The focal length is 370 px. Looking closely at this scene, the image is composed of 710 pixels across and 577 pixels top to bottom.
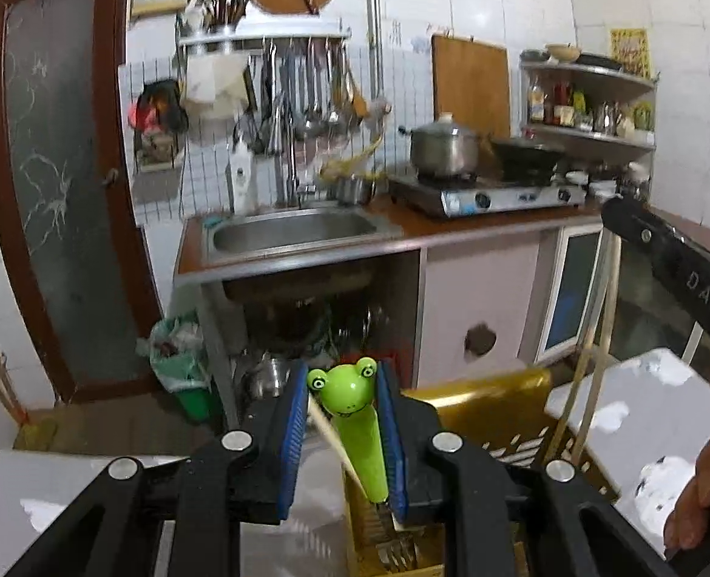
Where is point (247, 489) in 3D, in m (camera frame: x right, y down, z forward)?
(-0.022, 0.042, 0.068)

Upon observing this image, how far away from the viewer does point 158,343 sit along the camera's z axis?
3.709 feet

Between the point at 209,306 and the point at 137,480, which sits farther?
the point at 209,306

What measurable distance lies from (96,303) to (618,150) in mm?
2566

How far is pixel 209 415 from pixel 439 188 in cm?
105.7

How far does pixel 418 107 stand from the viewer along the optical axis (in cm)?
139.2

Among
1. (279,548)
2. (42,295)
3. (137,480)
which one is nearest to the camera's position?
(137,480)

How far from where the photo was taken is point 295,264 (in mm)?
825

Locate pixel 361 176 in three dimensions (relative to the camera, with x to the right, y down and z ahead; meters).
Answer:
(0.027, -0.409, 1.336)

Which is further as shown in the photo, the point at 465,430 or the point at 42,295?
the point at 42,295

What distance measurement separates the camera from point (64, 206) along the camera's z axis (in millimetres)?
1053

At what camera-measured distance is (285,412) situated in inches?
3.70

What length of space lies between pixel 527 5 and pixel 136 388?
2.669 meters

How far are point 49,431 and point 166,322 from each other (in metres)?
0.809

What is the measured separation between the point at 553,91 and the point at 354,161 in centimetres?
110.1

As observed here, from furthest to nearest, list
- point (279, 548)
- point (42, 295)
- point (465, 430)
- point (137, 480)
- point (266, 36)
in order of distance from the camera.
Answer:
point (42, 295) → point (266, 36) → point (279, 548) → point (465, 430) → point (137, 480)

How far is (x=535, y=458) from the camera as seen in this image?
0.221 m

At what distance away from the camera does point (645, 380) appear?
0.385 meters

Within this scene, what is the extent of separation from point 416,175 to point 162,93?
35.67 inches

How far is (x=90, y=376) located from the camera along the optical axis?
1339mm

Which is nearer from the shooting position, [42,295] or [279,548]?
[279,548]

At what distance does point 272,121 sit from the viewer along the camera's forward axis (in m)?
1.150

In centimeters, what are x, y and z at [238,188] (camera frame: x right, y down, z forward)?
(-39.9, -34.3, 121.9)
